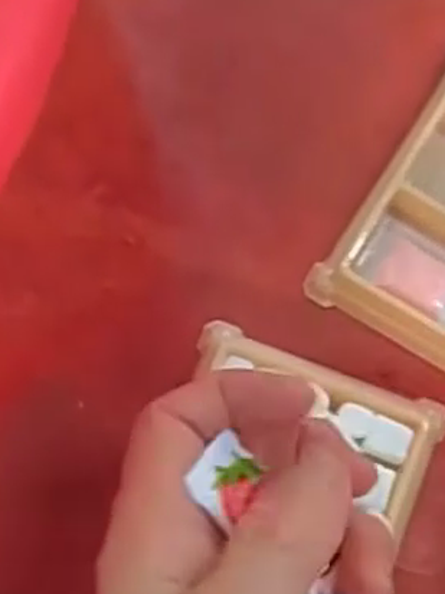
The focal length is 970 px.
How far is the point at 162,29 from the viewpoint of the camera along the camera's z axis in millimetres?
338

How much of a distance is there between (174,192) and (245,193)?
0.023 meters

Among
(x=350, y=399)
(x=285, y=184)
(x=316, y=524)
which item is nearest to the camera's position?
(x=316, y=524)

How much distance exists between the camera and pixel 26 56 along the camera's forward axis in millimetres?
203

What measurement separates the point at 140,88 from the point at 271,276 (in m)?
0.077

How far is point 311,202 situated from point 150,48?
0.075 metres

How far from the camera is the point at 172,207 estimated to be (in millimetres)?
321

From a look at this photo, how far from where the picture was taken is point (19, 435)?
299 millimetres

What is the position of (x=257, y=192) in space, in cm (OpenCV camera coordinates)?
(1.1, -3.4, 32.4)

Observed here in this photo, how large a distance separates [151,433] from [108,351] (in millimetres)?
80

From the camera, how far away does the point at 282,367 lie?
11.76 inches

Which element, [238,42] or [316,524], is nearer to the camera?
[316,524]

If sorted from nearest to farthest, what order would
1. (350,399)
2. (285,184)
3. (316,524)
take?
(316,524) → (350,399) → (285,184)

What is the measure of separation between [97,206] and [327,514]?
0.485 ft

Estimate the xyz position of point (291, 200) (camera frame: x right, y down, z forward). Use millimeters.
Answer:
(23, -31, 324)

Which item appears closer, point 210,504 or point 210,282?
point 210,504

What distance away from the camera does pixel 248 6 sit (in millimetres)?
341

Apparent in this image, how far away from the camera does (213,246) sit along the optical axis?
0.318 m

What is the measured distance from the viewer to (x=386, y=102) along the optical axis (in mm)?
335

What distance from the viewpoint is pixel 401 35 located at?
34.2cm

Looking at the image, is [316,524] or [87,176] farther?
[87,176]

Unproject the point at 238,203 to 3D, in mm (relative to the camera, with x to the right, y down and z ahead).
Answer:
(5, -30, 323)

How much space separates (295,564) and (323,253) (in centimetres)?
14.0
